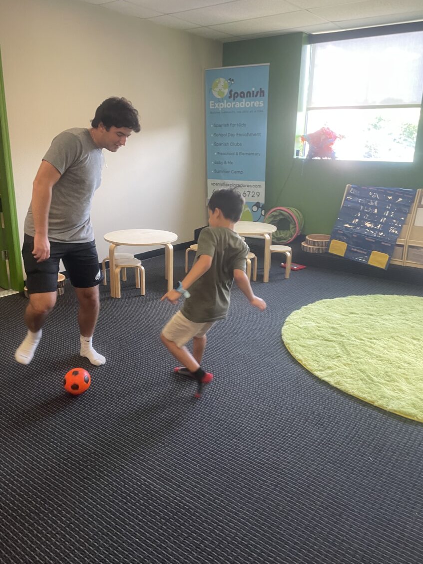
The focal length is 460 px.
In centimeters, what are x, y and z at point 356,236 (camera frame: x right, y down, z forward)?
(153, -49, 484)

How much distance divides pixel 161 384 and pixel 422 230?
10.7 feet

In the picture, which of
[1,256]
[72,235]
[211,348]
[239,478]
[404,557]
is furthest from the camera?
[1,256]

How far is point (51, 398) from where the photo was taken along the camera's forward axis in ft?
7.82

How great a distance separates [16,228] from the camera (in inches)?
150

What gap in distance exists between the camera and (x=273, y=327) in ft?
11.1

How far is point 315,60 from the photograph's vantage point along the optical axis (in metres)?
5.12

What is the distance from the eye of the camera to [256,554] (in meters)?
1.52

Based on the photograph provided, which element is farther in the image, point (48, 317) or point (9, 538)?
point (48, 317)

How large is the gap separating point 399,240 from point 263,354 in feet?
7.97

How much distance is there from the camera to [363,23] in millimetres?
4544

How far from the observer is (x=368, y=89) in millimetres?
4843

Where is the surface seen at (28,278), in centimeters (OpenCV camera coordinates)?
(-91, -2, 227)

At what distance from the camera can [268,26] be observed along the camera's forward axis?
467 cm

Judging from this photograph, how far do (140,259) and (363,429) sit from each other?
136 inches

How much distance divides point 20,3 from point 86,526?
3741 millimetres

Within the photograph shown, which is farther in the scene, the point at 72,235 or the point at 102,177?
the point at 102,177

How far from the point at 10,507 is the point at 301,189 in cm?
454

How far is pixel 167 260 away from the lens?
4.01m

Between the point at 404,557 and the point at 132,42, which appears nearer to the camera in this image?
the point at 404,557

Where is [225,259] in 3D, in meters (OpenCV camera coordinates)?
(0.07, -0.11, 2.20)

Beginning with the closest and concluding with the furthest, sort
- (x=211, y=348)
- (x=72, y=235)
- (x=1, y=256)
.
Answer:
1. (x=72, y=235)
2. (x=211, y=348)
3. (x=1, y=256)

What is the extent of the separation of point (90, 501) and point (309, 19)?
4499mm
